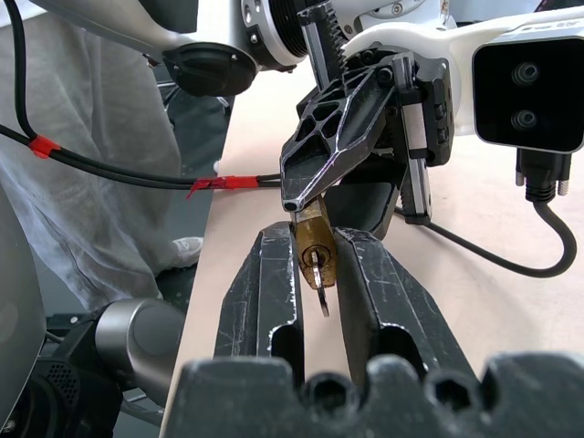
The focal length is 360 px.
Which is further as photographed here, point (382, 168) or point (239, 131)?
point (239, 131)

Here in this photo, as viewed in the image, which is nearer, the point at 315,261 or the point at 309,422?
the point at 309,422

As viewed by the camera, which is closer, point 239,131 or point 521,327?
point 521,327

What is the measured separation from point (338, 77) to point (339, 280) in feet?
0.285

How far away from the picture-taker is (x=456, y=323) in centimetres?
24.2

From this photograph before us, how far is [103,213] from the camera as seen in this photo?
0.678 metres

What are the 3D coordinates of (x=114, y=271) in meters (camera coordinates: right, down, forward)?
(-0.352, 0.110, 0.736)

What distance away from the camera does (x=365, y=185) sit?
0.513 feet

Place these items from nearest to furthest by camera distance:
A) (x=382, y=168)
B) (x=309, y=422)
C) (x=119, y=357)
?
(x=309, y=422), (x=382, y=168), (x=119, y=357)

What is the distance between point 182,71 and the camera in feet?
0.816

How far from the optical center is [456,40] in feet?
0.462

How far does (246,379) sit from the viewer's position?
48 millimetres

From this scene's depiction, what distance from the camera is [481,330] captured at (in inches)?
9.36

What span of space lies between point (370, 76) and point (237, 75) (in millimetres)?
148

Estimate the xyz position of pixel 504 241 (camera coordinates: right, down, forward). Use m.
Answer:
(0.171, 0.019, 0.286)

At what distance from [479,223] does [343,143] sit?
0.791 ft

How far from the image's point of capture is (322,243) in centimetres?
9.4

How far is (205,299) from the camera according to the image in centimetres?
26.5

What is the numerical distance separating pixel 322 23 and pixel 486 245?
23.0cm

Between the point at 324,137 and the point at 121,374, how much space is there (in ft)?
1.176

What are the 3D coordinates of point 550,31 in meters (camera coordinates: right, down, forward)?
(0.084, -0.059, 0.115)

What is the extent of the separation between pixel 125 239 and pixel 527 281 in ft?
2.410

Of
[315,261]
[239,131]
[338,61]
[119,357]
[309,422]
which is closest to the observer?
[309,422]
